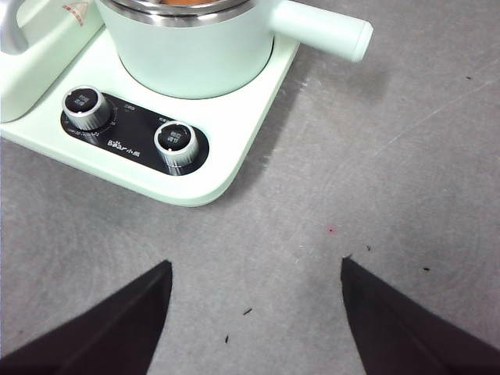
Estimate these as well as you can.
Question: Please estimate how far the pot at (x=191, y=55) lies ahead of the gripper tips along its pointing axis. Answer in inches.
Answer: 7.5 in

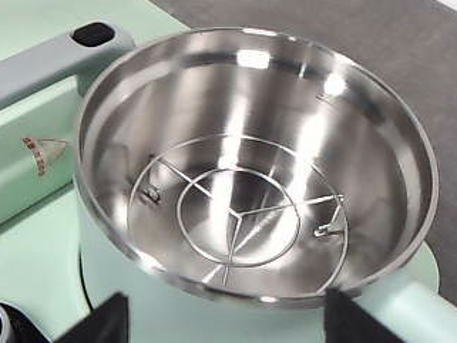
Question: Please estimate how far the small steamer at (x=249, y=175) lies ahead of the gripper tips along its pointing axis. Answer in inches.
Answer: 8.1 in

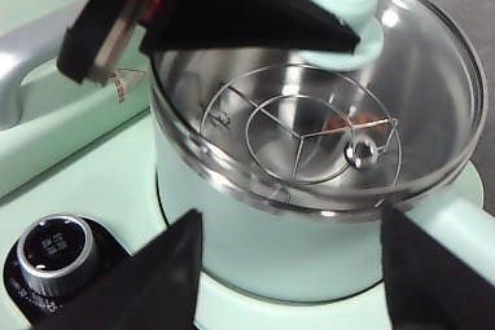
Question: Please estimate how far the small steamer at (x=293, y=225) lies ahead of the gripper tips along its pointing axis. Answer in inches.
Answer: 3.5 in

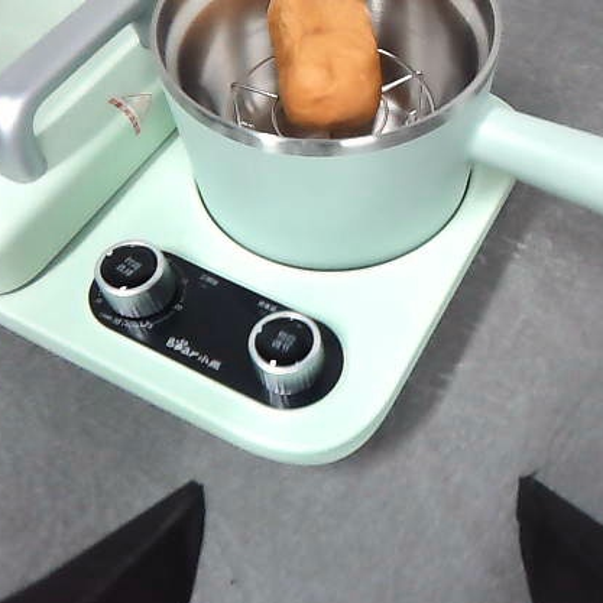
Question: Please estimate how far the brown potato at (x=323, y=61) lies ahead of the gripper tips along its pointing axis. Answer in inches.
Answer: 8.6 in

